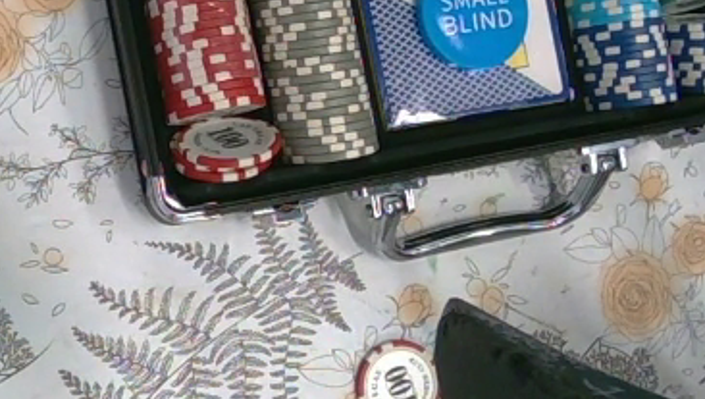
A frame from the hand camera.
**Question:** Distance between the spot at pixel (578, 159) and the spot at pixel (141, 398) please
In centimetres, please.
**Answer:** 21.7 cm or so.

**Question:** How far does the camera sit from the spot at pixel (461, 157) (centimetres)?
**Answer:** I'd estimate 35.6 cm.

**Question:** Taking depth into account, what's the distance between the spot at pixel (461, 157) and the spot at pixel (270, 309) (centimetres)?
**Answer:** 10.2 cm

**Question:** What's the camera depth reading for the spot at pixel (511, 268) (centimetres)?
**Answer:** It's 40.4 cm away.

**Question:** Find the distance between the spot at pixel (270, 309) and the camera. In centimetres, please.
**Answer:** Close to 35.7 cm.

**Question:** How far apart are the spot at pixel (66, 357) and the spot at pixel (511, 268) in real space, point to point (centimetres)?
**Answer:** Best guess: 20.7 cm.

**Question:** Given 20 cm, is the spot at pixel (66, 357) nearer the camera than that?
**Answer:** no

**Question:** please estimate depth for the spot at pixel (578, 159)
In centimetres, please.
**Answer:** The depth is 38.9 cm.

